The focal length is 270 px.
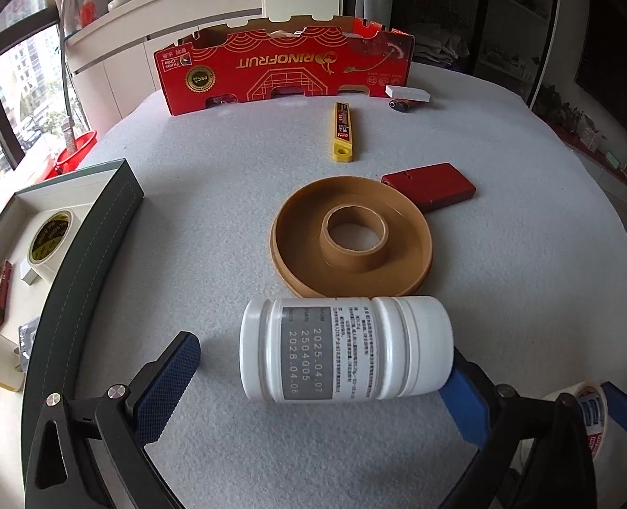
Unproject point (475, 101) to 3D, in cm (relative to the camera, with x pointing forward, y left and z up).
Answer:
(30.7, -25.4, 24.1)

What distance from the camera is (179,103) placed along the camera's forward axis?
9.57 inches

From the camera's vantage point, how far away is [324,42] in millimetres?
212

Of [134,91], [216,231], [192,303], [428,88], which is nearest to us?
[192,303]

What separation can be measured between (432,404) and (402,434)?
0.063ft

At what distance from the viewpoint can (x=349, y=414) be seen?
93mm

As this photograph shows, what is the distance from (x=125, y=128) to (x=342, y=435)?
388 millimetres

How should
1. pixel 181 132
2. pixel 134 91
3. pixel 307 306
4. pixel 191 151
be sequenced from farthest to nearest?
1. pixel 134 91
2. pixel 181 132
3. pixel 191 151
4. pixel 307 306

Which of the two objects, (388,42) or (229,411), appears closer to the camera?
(229,411)

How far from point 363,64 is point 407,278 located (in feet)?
0.835

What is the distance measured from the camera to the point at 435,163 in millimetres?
194

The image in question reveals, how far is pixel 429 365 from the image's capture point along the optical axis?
72 millimetres

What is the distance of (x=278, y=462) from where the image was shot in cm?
8.1

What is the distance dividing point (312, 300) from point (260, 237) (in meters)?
0.068

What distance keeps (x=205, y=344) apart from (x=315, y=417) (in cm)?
5.9

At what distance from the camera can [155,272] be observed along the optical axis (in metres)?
0.131

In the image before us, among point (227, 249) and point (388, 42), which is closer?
point (227, 249)

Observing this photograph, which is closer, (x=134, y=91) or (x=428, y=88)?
(x=428, y=88)

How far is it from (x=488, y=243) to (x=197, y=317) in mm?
178

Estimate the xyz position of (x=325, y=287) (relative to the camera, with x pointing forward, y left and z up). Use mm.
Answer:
(120, -5, -15)

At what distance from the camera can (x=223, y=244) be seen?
14.3cm

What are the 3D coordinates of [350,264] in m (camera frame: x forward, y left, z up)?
(0.121, -0.017, -0.004)

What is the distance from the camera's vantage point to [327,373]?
71 mm
